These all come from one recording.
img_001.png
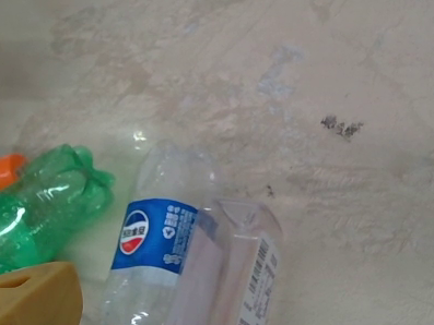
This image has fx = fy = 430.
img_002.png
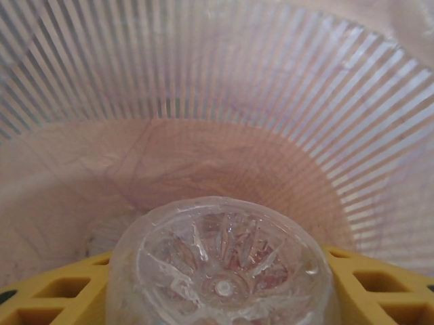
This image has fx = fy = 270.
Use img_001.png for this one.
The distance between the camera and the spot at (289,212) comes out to 11.9 in.
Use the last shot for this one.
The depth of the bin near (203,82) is 5.3 in.
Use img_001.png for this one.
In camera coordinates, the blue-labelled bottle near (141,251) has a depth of 10.2 in.
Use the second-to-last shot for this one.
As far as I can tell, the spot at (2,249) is 11.9 in from the camera.
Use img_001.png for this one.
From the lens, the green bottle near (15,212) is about 11.9 in away.
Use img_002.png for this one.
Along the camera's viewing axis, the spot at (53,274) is 2.9 in out.
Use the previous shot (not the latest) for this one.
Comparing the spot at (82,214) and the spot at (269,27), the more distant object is the spot at (269,27).
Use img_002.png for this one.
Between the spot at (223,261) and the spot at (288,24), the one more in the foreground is the spot at (223,261).
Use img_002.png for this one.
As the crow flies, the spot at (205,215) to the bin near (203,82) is 3.0 in.
